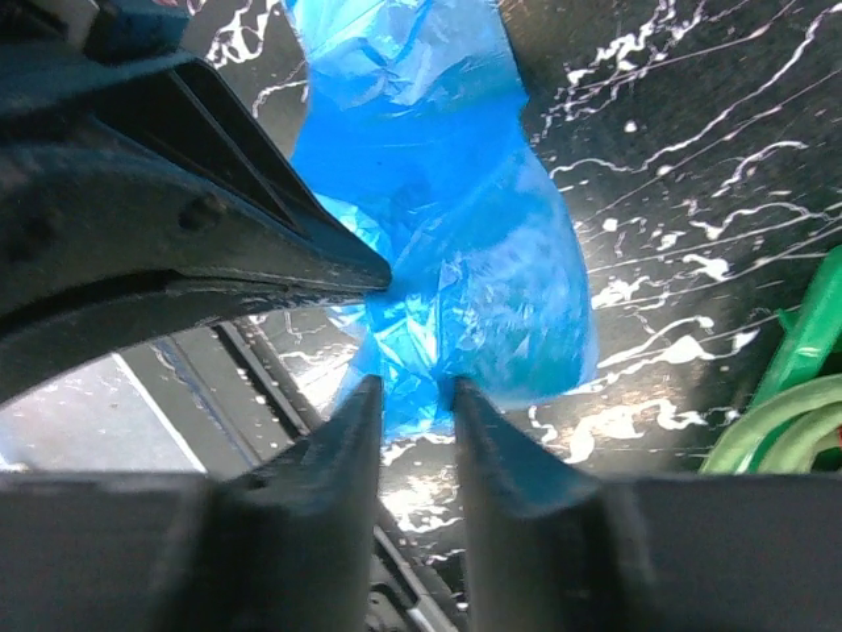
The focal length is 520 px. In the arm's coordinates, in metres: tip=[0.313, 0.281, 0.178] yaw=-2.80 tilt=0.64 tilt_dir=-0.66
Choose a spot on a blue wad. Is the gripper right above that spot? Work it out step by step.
Blue wad: pixel (495, 310)
Going straight down, the gripper lands at: (420, 388)
Error right in the image ≈ 0.018 m
Error up in the image ≈ 0.021 m
Image right, in the arm's axes = (cos(yaw), sin(yaw)) = (cos(-2.80), sin(-2.80)) = (-0.942, -0.335)
Image up, in the arm's axes = (-sin(yaw), cos(yaw)) = (0.335, -0.942)
Move = error right × image right + error up × image up = 0.018 × (-0.942, -0.335) + 0.021 × (0.335, -0.942) = (-0.010, -0.026) m
Goal = tip + move = (0.313, 0.281) + (-0.010, -0.026) = (0.303, 0.255) m
Distance to move = √((-0.010)² + (-0.026)²) = 0.028 m
Lined up (within 0.02 m)? 0.028 ≥ 0.02, so no
